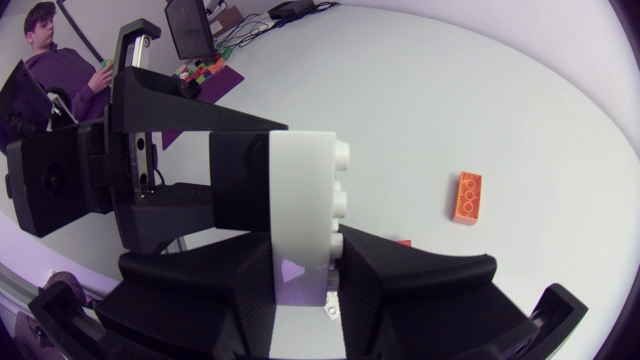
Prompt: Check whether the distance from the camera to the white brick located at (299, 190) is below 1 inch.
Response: No

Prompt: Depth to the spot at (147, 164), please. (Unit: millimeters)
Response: Approximately 107 millimeters

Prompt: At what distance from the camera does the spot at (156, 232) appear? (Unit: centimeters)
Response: Approximately 8.8 centimeters

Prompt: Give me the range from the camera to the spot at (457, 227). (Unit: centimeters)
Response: Approximately 23.4 centimeters

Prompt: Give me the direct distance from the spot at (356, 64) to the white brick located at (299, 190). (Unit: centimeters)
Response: Approximately 48.7 centimeters

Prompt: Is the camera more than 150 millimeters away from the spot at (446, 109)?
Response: Yes

